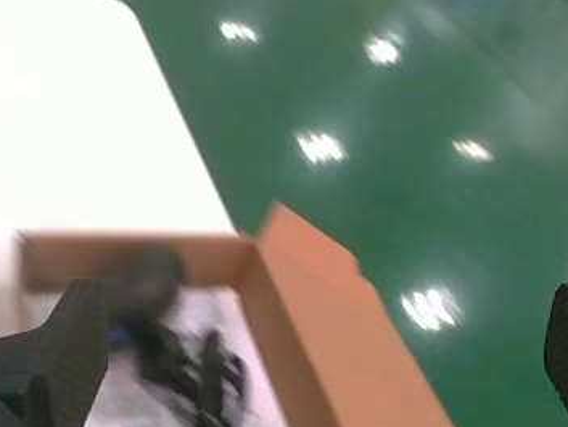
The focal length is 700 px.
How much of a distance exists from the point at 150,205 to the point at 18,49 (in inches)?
9.48

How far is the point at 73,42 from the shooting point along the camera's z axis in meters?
0.747

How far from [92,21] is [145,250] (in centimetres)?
40.8

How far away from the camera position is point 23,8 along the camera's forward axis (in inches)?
30.26

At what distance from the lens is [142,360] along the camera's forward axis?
18.08 inches

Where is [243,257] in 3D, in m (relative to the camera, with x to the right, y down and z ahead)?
(-0.029, 0.032, 0.512)

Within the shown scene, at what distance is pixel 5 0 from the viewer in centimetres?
77.0

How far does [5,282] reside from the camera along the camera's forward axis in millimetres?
500

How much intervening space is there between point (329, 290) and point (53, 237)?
8.39 inches

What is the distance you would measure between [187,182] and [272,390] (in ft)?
0.754

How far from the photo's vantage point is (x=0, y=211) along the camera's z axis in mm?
546

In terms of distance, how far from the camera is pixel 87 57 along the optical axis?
73.5 centimetres

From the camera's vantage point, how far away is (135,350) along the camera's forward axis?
1.516ft

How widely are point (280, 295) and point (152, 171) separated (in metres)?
0.212

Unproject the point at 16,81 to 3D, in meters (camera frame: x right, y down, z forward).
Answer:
(-0.252, -0.124, 0.672)

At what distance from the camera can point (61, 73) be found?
700 mm

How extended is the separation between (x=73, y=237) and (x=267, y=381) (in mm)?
165

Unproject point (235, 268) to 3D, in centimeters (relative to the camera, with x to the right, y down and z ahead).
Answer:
(-3.6, 4.1, 51.7)
